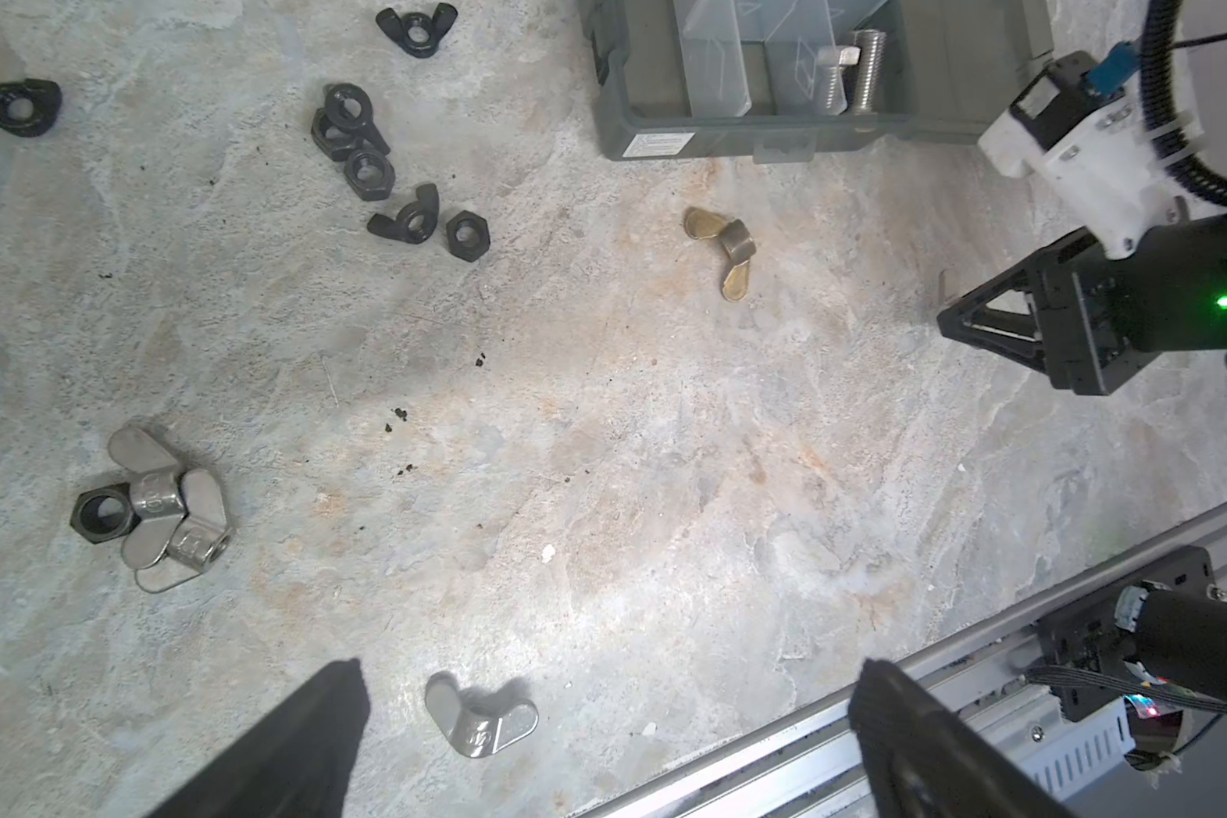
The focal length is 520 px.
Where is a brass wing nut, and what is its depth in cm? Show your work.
Pixel: (706, 224)
Opposite edges: (704, 209), (748, 285)
Apparent span = √((748 - 704)² + (285 - 209)²) = 88 px
Real span ≈ 5.2 cm
Depth = focal length × real span / apparent span = 520 × 5.2 / 88 = 30.7 cm
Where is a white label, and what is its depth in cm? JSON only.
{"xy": [659, 143], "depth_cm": 29.7}
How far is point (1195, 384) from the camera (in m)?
0.49
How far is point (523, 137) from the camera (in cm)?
29.2
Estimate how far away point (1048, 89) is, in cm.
26.2
